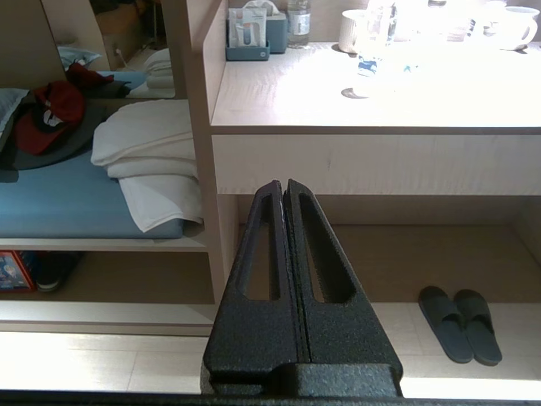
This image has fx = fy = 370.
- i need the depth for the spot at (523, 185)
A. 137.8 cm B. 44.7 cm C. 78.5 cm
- C
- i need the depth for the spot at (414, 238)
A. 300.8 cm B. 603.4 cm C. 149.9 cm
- C
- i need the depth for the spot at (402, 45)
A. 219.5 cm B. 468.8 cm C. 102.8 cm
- C
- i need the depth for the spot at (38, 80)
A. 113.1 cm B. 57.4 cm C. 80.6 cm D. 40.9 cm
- A
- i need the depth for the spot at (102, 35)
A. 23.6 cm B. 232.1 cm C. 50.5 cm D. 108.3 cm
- D
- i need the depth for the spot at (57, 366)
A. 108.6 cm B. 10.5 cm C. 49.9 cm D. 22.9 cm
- A
